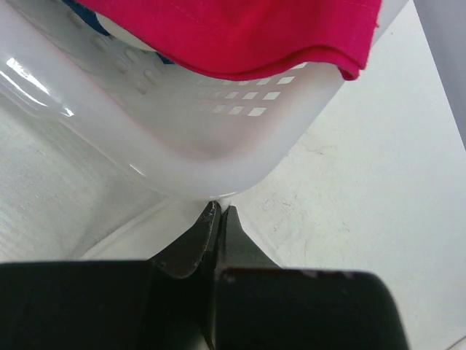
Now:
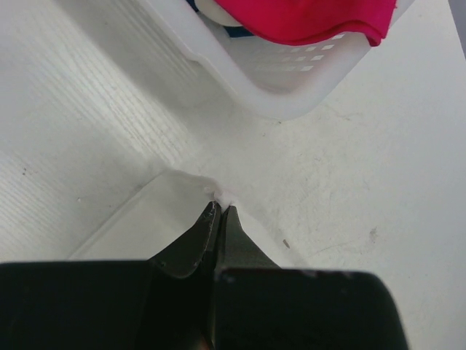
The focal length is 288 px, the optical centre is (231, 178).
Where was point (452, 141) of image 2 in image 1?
[431, 167]
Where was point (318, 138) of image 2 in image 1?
[286, 178]
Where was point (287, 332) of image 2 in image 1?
on the gripper
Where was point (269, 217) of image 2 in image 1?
hidden
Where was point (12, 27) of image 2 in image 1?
out of view
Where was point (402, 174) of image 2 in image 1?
[383, 209]
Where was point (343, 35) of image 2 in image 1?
[305, 65]
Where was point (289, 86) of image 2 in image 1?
[232, 140]
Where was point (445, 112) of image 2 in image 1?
[423, 136]
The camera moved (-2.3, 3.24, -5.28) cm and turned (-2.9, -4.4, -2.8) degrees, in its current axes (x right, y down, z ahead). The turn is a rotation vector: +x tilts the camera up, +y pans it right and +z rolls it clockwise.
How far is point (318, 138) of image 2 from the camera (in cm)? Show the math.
Same point in image 1: (286, 178)
Lens distortion: small
Corrected for the turn = (286, 178) rotated by (2.9, 4.4, 2.8) degrees = (310, 167)
Shift in y = 167 - 138 = 29 px
Pixels from centre = 167 - 178 = -11 px
Depth = (focal length × move down - pixels from centre × move ahead) / shift = (288 × 3.24 - (-11) × (-5.28)) / 29 = (933.12 - 58.08) / 29 = 875.04 / 29 = 30.2 cm
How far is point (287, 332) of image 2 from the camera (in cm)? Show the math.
Same point in image 1: it moves with the camera, so can't triangulate
Depth by eye ≈ 2.9 cm
